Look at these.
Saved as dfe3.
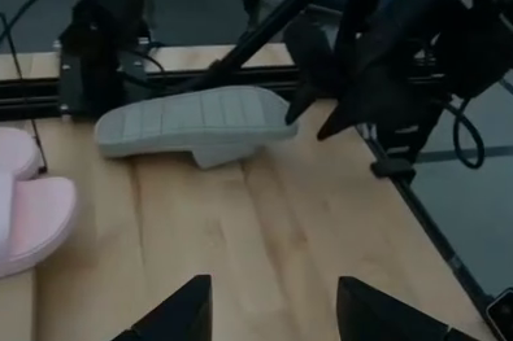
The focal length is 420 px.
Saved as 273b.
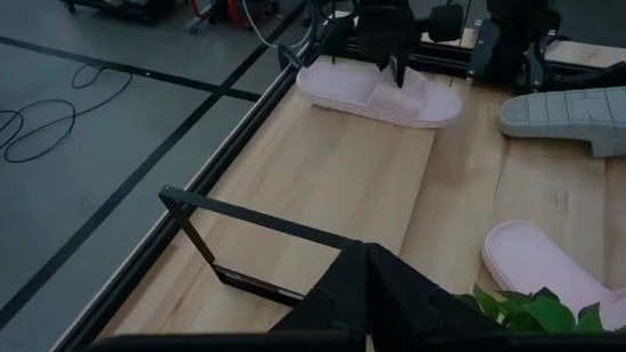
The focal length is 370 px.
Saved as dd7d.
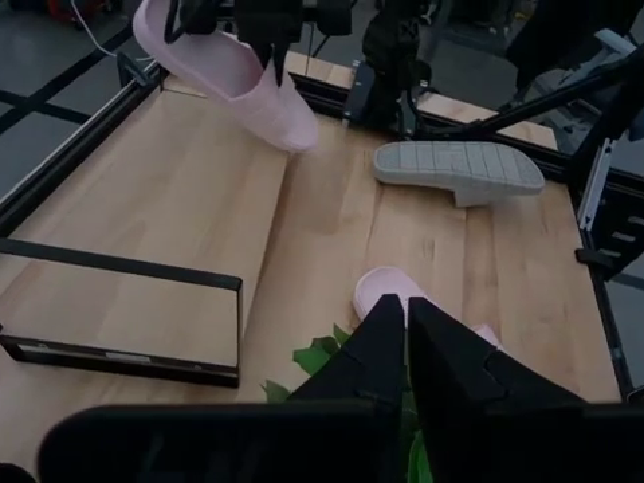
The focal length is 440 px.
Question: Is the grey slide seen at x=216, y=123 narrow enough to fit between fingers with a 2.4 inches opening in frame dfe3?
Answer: Nope.

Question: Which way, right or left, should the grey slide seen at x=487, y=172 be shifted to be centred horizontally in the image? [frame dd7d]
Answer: left

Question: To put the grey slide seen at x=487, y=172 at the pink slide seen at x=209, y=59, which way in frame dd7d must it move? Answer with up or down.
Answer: up

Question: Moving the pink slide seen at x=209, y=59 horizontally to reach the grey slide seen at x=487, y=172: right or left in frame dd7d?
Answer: right

